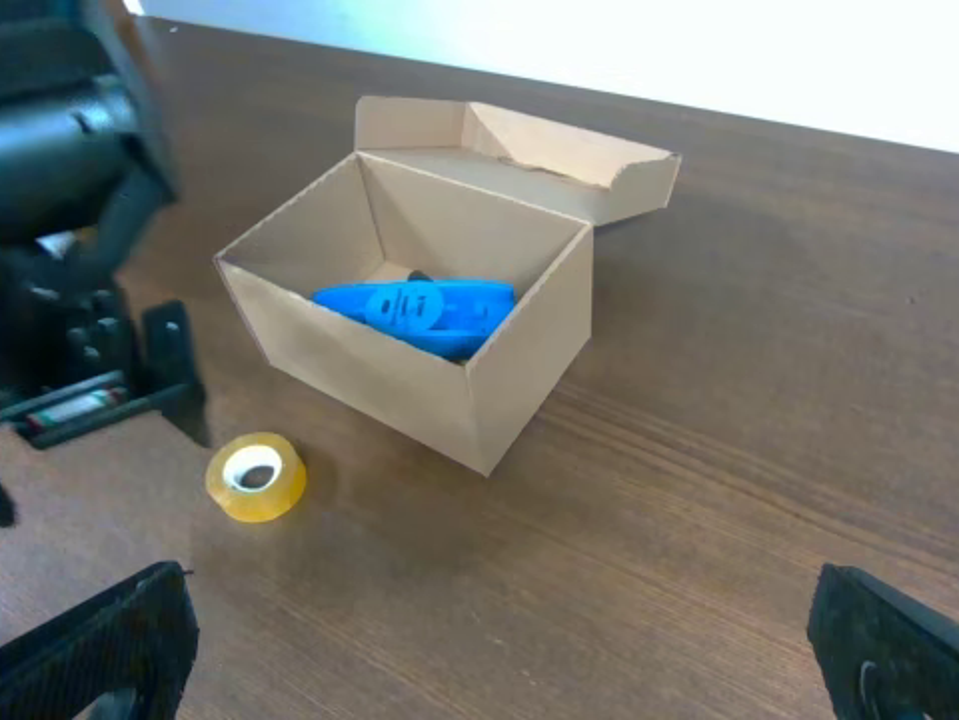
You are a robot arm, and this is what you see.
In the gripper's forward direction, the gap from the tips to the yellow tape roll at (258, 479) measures 26.4 centimeters.
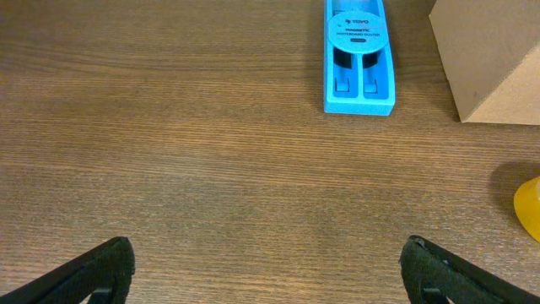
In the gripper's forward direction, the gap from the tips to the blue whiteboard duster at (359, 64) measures 16.0 centimeters.
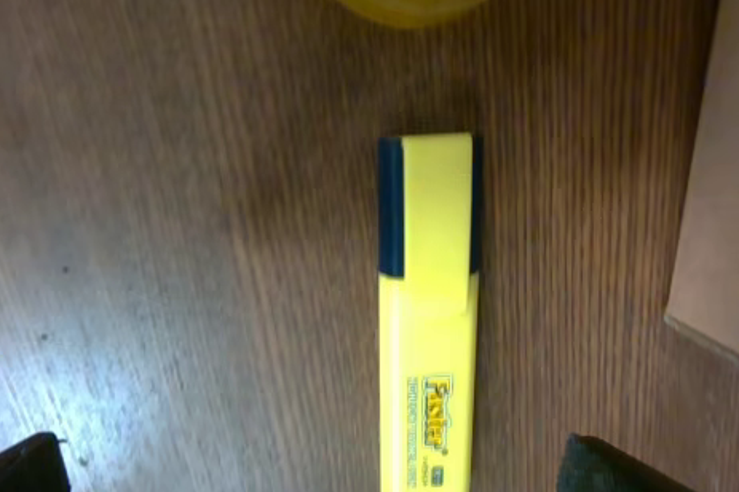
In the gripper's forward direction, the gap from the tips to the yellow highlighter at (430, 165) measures 4.5 centimeters.
